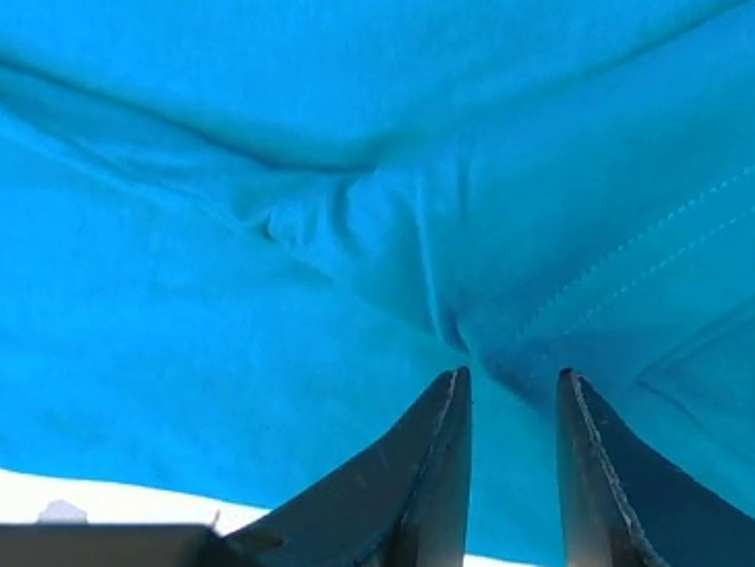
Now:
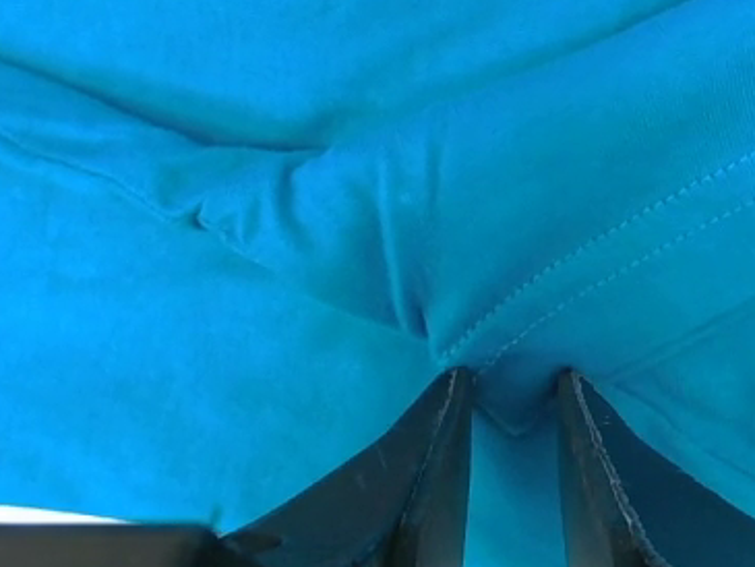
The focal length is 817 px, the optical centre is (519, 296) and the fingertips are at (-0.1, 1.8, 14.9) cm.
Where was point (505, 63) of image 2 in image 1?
[532, 90]
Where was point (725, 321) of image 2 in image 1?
[736, 322]
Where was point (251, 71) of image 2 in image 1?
[315, 105]
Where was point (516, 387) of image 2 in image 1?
[547, 384]
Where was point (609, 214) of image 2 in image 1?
[625, 224]
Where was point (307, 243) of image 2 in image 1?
[356, 249]
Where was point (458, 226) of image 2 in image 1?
[486, 234]
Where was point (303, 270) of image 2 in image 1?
[351, 273]
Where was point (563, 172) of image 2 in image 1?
[581, 188]
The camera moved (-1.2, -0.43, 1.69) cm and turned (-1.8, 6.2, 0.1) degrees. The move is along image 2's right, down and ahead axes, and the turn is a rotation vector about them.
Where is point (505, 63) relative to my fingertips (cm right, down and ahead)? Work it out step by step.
Match in image 1: (532, 90)
Lens distortion: small
Corrected for the turn = (532, 90) rotated by (1.8, -6.2, -0.1) degrees = (443, 62)
Shift in x = 443 − 505 = -62 px
Pixels from centre = 443 − 519 = -76 px
Depth = (focal length × move right − pixels from centre × move ahead) ÷ shift = (817 × (-1.2) − (-76) × 1.69) ÷ (-62) = (-980.4 − (-128.44)) ÷ (-62) = -851.96 ÷ (-62) = 13.7 cm
Right of the camera = (x − centre x) × depth ÷ focal length = (505 − 519) × 13.7 ÷ 817 = -0.2 cm
Down from the camera = (y − centre y) × depth ÷ focal length = (63 − 296) × 13.7 ÷ 817 = -3.9 cm
Offset = (right, down, depth) − fingertips = (-0.2, -3.9, 13.7) − (-0.1, 1.8, 14.9) = (-0.1, -5.7, -1.2) cm
Is that point where the fingertips would close? no
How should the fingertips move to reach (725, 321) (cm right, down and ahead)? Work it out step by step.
Match in image 1: (736, 322)
Lens distortion: small
Corrected for the turn = (736, 322) rotated by (1.8, -6.2, -0.1) degrees = (644, 296)
Shift in x = 644 − 725 = -81 px
Pixels from centre = 644 − 519 = 125 px
Depth = (focal length × move right − pixels from centre × move ahead) ÷ shift = (817 × (-1.2) − 125 × 1.69) ÷ (-81) = (-980.4 − 211.25) ÷ (-81) = -1191.65 ÷ (-81) = 14.7 cm
Right of the camera = (x − centre x) × depth ÷ focal length = (725 − 519) × 14.7 ÷ 817 = 3.7 cm
Down from the camera = (y − centre y) × depth ÷ focal length = (321 − 296) × 14.7 ÷ 817 = 0.4 cm
Offset = (right, down, depth) − fingertips = (3.7, 0.4, 14.7) − (-0.1, 1.8, 14.9) = (3.8, -1.4, -0.2) cm
Is that point where the fingertips would close? maybe
